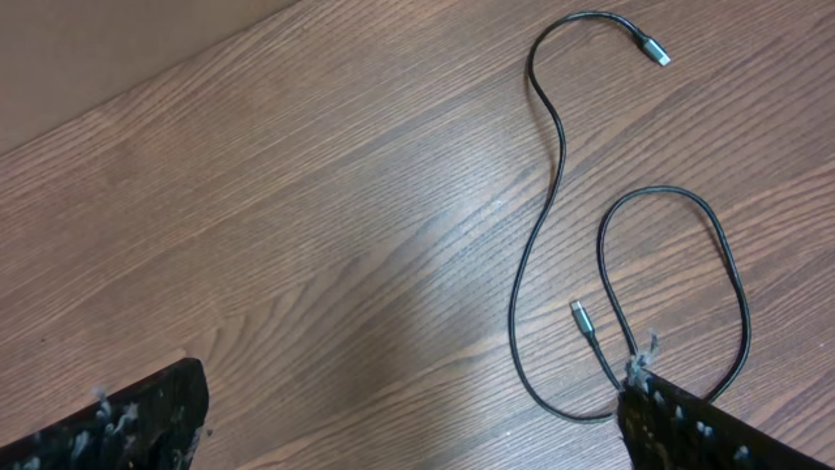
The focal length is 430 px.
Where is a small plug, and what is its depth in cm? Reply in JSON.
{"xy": [654, 51], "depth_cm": 39.5}
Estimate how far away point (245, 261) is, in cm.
40.1
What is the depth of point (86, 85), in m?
0.394
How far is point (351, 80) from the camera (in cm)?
41.2
